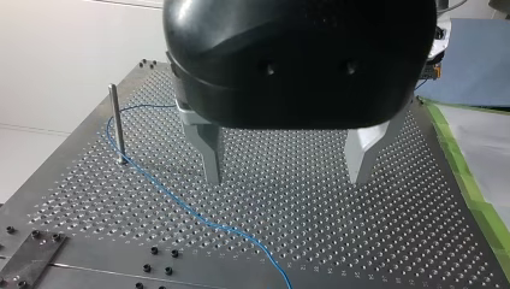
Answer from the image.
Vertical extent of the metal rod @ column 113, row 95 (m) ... 0.154
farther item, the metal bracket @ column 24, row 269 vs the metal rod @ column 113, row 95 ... metal rod
